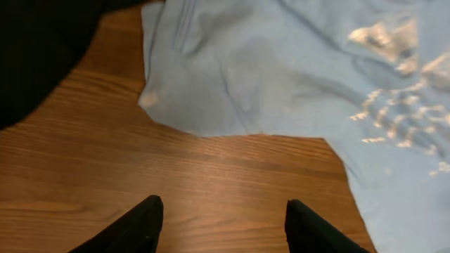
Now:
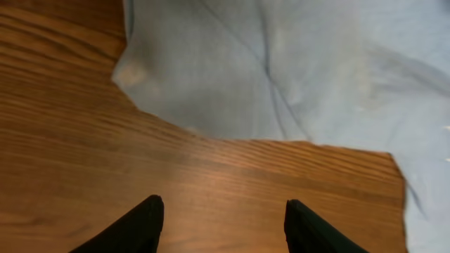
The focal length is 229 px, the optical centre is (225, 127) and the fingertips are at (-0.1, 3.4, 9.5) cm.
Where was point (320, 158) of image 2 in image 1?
[276, 146]
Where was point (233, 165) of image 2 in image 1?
[217, 156]
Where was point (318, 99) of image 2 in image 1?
[261, 106]
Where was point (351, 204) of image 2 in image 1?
[308, 181]
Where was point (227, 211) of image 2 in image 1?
[217, 192]
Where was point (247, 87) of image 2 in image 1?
[218, 103]
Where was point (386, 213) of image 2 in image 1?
[337, 187]
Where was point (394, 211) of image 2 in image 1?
[342, 185]
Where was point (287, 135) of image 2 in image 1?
[248, 131]
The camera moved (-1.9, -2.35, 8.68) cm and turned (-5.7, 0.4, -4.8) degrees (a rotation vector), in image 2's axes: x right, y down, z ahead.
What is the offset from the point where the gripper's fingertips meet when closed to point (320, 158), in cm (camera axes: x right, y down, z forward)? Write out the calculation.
Match in image 1: (276, 146)
Lens distortion: small
Without the rotation = (276, 146) rotated by (5.7, -0.4, 4.8) degrees = (273, 127)
Shift in x = 273 - 320 = -47 px
Pixels from centre = 273 - 225 = 48 px
Depth = (focal length × move right - pixels from centre × move ahead) / shift = (229 × (-1.9) - 48 × 8.68) / (-47) = (-435.1 - 416.64) / (-47) = -851.74 / (-47) = 18.1 cm
Right of the camera = (x - centre x) × depth / focal length = (320 - 225) × 18.1 / 229 = 7.5 cm
Down from the camera = (y - centre y) × depth / focal length = (158 - 127) × 18.1 / 229 = 2.5 cm
From the fingertips = (right, down, depth) - fingertips = (7.5, 2.5, 18.1) - (-0.1, 3.4, 9.5) = (7.6, -0.9, 8.6) cm
Between the fingers? no
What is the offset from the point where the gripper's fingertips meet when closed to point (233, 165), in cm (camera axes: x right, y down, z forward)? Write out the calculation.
Match in image 1: (217, 156)
Lens distortion: small
Without the rotation = (217, 156) rotated by (5.7, -0.4, 4.8) degrees = (214, 132)
Shift in y = 132 - 165 = -33 px
Pixels from centre = 132 - 127 = 5 px
Depth = (focal length × move down - pixels from centre × move ahead) / shift = (229 × (-2.35) - 5 × 8.68) / (-33) = (-538.15 - 43.4) / (-33) = -581.55 / (-33) = 17.6 cm
Right of the camera = (x - centre x) × depth / focal length = (233 - 225) × 17.6 / 229 = 0.6 cm
Down from the camera = (y - centre y) × depth / focal length = (165 - 127) × 17.6 / 229 = 2.9 cm
From the fingertips = (right, down, depth) - fingertips = (0.6, 2.9, 17.6) - (-0.1, 3.4, 9.5) = (0.7, -0.5, 8.1) cm
Between the fingers? no
